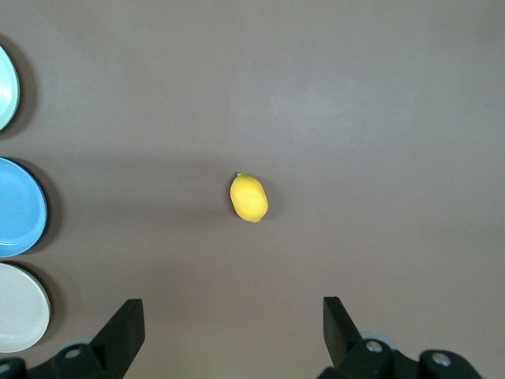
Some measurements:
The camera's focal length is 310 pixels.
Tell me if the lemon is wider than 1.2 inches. yes
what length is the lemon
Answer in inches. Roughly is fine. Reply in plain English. close to 4 inches
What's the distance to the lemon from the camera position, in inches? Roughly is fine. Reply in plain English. The lemon sits about 20 inches away.
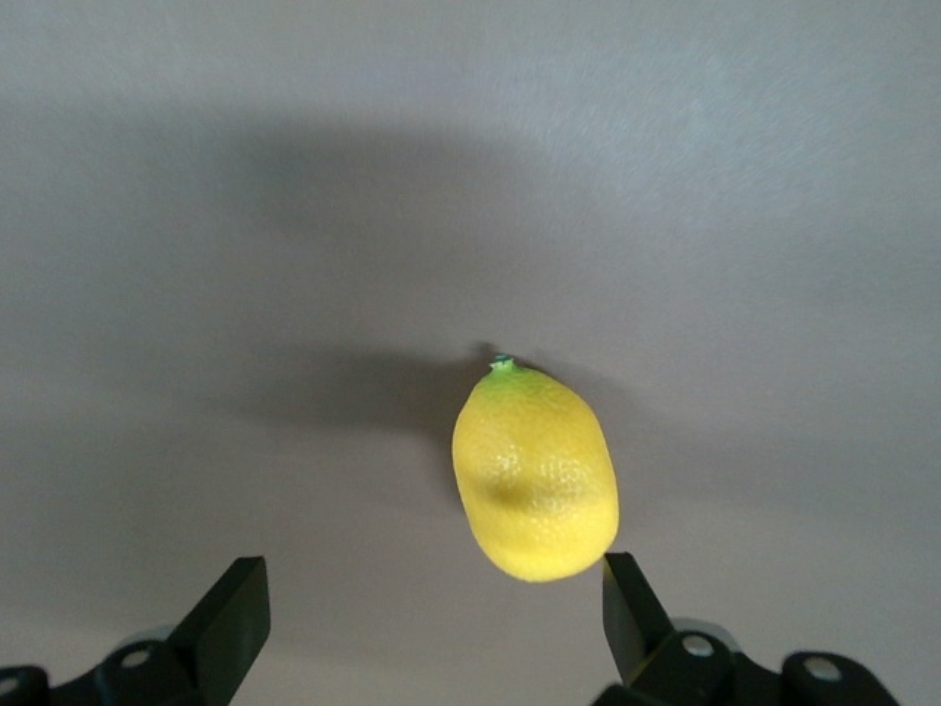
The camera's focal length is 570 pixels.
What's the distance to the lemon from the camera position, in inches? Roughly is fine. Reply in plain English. The lemon sits about 8 inches away.
